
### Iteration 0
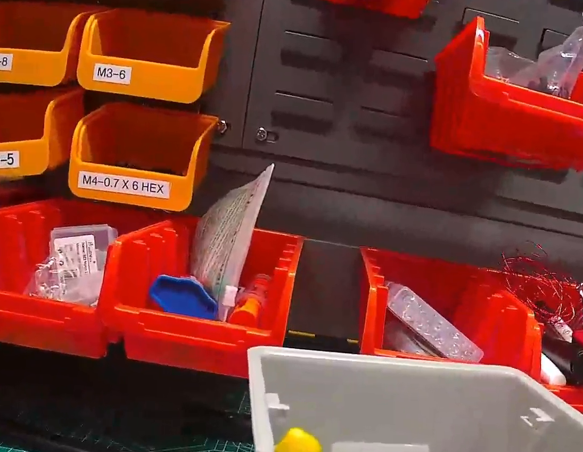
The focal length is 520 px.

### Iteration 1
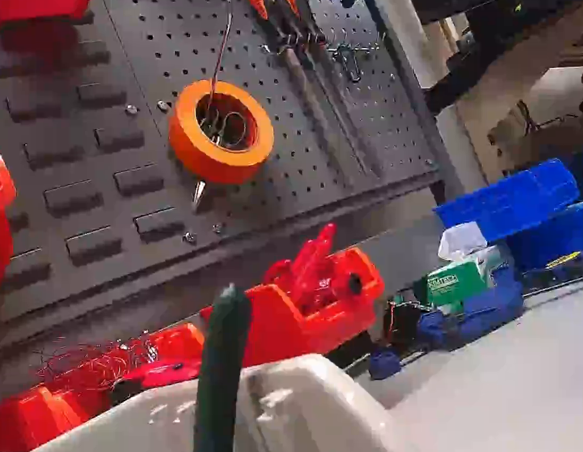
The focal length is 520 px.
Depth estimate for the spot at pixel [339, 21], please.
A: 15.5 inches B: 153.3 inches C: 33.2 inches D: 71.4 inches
C
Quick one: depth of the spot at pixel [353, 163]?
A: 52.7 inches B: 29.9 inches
B
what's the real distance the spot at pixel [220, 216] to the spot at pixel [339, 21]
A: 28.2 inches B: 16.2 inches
B
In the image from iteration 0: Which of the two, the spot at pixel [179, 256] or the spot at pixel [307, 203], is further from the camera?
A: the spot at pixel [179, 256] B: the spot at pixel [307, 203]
B
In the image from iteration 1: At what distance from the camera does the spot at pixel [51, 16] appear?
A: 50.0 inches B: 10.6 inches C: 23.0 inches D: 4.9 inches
C
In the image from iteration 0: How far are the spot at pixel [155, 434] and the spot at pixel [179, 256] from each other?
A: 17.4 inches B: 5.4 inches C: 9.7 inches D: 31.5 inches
B
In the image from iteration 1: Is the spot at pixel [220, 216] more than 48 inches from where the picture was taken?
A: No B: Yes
A
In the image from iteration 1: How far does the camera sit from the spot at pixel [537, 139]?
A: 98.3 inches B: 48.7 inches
B
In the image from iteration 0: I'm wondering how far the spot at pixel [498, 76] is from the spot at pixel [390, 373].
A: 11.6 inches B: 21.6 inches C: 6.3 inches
A
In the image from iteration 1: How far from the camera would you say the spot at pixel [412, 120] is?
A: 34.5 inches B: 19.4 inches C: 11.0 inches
A
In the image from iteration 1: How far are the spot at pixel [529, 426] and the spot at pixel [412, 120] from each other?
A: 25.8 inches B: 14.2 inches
A
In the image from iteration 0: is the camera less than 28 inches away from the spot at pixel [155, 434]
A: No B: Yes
B
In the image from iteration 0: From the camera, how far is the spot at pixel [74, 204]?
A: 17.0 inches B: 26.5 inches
A
